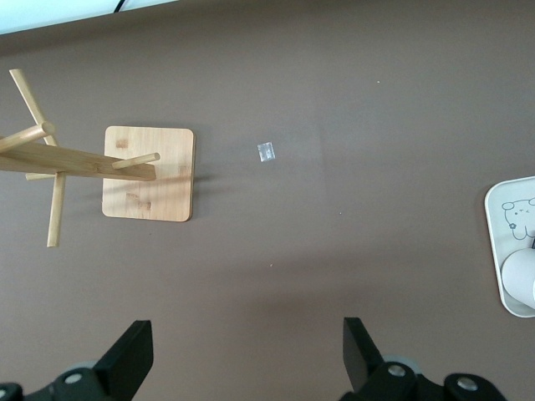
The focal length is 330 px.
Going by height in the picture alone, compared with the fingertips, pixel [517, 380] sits lower.
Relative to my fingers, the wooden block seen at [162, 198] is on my left.
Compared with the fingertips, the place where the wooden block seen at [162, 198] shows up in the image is higher.
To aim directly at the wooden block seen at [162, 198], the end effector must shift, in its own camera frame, up.
